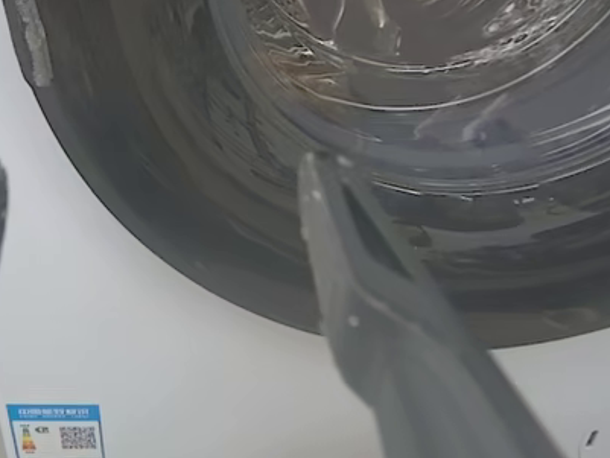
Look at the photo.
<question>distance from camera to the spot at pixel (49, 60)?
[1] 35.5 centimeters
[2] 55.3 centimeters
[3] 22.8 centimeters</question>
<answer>1</answer>
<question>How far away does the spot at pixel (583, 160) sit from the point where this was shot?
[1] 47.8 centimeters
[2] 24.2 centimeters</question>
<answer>1</answer>
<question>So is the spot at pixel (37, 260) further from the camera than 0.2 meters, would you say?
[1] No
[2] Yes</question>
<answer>2</answer>
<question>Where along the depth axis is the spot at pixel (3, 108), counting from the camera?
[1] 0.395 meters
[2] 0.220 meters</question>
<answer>1</answer>
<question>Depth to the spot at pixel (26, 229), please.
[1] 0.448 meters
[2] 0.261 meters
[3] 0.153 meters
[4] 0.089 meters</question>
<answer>1</answer>
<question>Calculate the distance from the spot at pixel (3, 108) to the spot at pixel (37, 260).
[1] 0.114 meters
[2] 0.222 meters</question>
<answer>1</answer>
